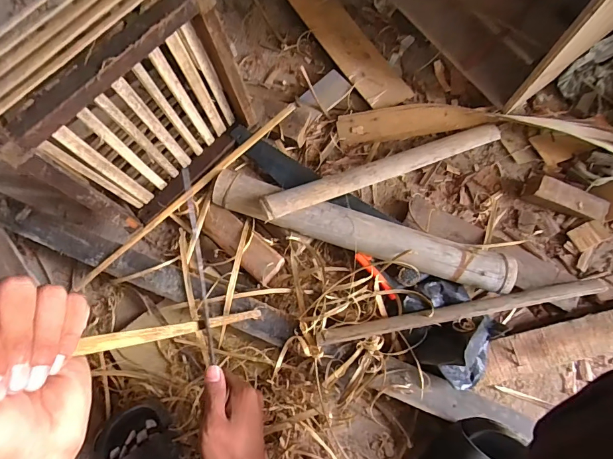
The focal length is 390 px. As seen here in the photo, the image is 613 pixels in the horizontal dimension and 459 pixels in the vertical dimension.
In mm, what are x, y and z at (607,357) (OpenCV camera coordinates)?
(510, 216, 653)

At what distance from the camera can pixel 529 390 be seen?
64.8 cm

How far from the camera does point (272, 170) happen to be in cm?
69.5

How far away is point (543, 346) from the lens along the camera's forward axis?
2.037ft

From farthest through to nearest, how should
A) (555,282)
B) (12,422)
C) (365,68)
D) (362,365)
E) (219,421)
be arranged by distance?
1. (365,68)
2. (555,282)
3. (362,365)
4. (219,421)
5. (12,422)

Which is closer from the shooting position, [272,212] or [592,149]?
[272,212]

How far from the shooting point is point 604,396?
309 millimetres

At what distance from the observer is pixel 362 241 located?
635mm

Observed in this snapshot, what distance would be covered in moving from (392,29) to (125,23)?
0.581 m

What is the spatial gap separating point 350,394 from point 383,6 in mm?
778

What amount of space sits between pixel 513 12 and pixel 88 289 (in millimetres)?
955

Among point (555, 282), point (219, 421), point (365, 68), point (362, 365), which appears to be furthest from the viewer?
point (365, 68)

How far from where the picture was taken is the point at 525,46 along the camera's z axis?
2.432 ft

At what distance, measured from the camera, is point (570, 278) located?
0.661m

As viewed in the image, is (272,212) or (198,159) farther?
(198,159)

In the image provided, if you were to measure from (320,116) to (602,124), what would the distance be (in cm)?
52.8

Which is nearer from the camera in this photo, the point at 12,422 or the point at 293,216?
the point at 12,422

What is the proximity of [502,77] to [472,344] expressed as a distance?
0.524 m

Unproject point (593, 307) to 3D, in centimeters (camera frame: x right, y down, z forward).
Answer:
(48.4, 13.1, 64.9)

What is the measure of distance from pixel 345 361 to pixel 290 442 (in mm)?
165

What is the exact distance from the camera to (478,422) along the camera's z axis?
0.562m

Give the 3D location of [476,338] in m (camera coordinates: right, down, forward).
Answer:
(0.254, 0.163, 0.574)

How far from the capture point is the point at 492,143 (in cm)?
76.2
